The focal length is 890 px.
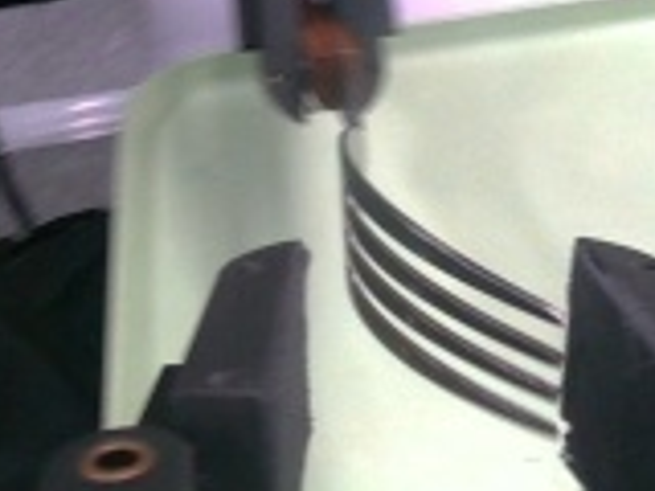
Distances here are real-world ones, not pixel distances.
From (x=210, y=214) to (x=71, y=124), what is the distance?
1.247 m

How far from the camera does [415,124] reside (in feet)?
1.055

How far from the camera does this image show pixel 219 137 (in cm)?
32.7

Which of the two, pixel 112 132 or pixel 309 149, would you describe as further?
pixel 112 132

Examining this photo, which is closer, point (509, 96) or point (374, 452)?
point (374, 452)

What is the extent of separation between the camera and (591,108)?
1.046 feet

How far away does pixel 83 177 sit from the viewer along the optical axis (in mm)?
1415

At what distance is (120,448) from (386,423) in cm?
17.9

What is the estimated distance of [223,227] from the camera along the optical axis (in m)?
0.299

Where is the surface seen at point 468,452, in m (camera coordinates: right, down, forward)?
(0.038, 0.055, 0.234)

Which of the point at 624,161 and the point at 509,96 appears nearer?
the point at 624,161

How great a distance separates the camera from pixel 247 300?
9.1 centimetres

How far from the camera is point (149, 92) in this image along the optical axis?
33.6cm

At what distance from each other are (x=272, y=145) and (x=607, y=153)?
4.63 inches

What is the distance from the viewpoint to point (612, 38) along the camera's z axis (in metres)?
0.343

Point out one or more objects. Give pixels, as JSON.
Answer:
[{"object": "tines", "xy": [444, 300]}]

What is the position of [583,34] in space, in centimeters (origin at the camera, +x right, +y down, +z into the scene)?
(10.0, -8.2, 34.6)
